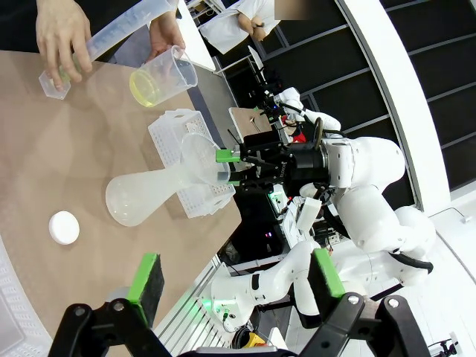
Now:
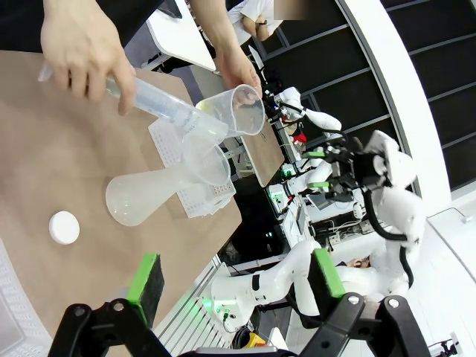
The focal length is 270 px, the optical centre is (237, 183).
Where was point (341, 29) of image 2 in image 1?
[340, 29]
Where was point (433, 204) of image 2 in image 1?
[432, 204]
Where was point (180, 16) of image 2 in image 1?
[179, 17]
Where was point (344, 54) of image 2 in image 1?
[344, 54]
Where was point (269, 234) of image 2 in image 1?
[269, 234]
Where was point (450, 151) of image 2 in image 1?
[449, 151]
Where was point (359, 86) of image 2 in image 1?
[359, 86]
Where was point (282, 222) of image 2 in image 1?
[281, 222]
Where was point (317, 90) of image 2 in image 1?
[316, 90]
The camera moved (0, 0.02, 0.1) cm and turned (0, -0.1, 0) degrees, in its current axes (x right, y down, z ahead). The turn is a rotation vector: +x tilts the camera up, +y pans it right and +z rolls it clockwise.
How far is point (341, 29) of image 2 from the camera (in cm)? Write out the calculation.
In image 1: (340, 29)
Lens distortion: too large to triangulate
Depth ≈ 379.2 cm
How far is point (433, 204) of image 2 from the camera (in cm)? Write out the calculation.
In image 1: (432, 204)
Lens distortion: too large to triangulate
Depth ≈ 398.0 cm
